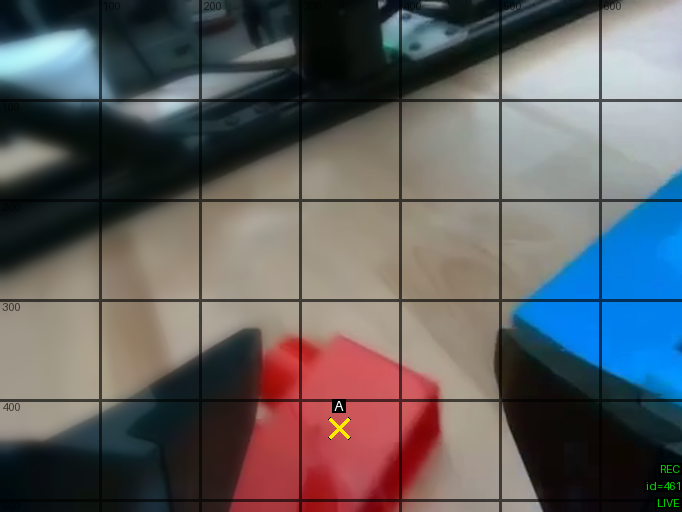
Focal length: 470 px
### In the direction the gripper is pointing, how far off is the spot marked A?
Approximately 1.2 cm.

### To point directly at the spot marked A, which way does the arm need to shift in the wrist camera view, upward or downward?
Down.

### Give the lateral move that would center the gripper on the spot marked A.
Left 0.9 cm.

